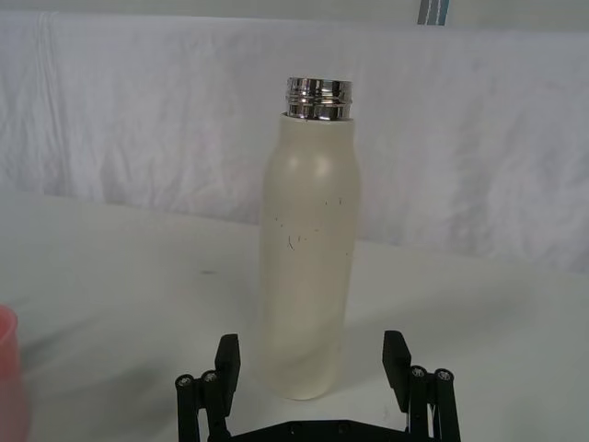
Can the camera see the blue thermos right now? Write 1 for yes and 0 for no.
0
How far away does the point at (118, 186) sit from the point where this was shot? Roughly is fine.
27 in
